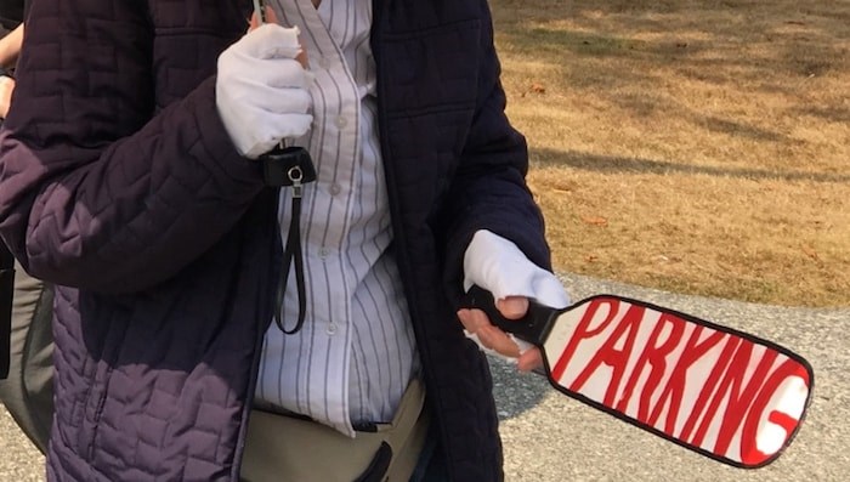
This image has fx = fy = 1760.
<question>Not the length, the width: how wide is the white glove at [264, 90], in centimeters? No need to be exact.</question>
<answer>8cm</answer>
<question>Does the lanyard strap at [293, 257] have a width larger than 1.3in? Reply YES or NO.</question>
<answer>NO</answer>
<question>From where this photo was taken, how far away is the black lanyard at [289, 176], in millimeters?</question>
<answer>1564mm</answer>
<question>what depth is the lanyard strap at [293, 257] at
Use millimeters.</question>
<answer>1676mm</answer>
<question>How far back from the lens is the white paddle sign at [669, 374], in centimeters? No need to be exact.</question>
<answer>156cm</answer>
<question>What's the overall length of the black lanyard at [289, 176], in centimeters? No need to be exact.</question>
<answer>17cm</answer>
